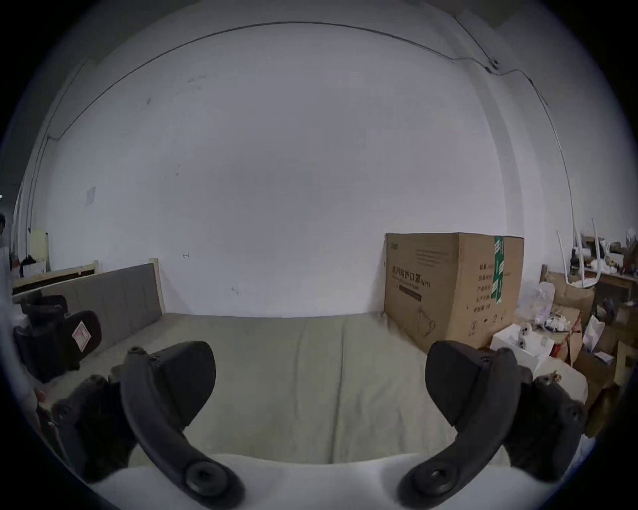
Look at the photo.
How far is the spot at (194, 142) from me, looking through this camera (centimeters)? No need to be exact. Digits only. 93
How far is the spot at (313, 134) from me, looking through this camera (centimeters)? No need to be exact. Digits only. 100
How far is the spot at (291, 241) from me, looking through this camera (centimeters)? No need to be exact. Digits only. 106
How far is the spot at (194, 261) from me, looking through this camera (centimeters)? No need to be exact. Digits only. 101
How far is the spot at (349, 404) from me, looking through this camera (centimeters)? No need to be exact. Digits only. 43
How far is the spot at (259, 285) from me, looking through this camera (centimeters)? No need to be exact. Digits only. 106
